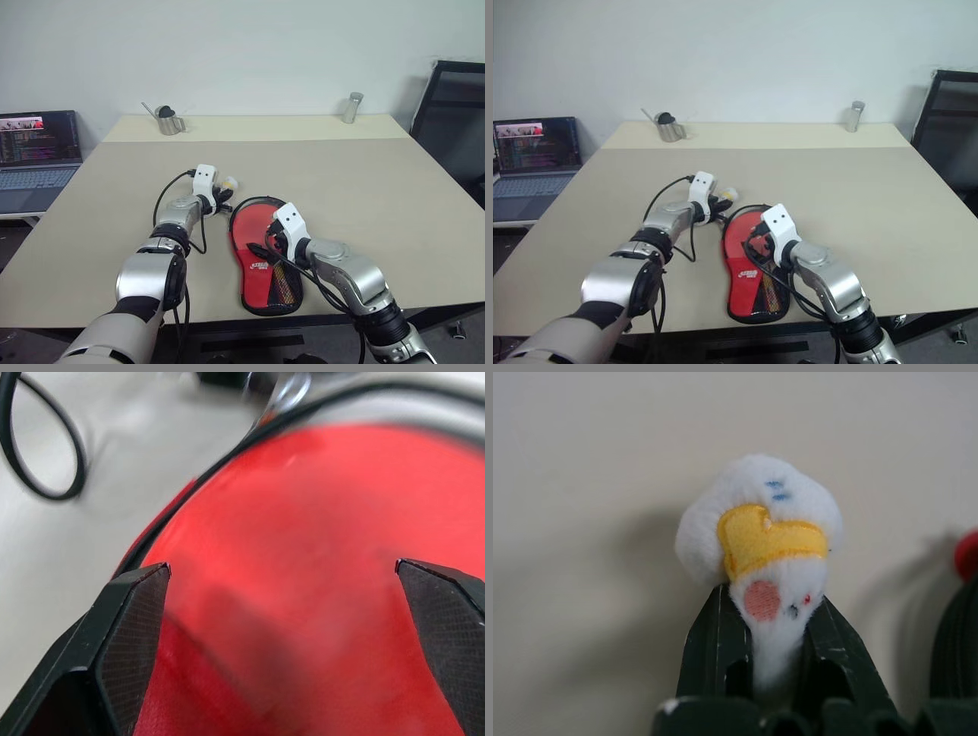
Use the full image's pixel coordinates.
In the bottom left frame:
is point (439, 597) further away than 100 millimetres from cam nope
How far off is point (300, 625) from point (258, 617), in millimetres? 14 millimetres
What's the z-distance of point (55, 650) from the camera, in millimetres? 65 millimetres
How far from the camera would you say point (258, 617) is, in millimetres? 117 millimetres
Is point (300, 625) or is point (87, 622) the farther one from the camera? point (300, 625)
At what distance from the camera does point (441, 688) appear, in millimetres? 82 millimetres
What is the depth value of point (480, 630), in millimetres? 69 millimetres
